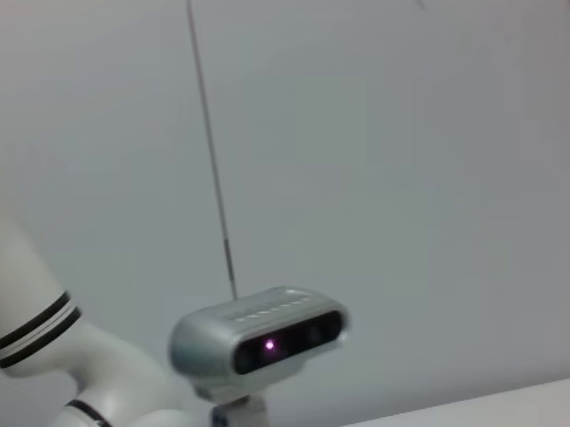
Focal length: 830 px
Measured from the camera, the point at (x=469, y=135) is 93.9 cm away.
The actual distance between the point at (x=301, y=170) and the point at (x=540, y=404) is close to 35.1 cm.
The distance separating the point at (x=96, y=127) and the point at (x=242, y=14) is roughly 19.3 cm.
